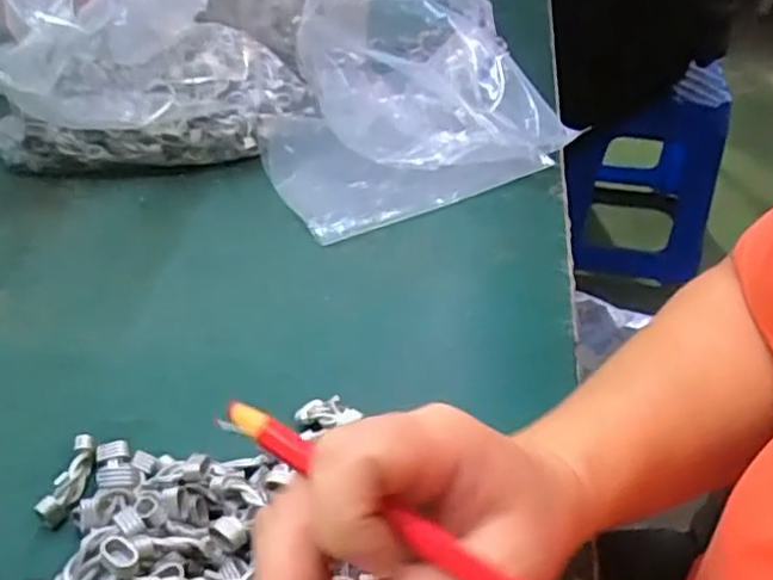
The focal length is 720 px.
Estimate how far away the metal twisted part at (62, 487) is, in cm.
34.3
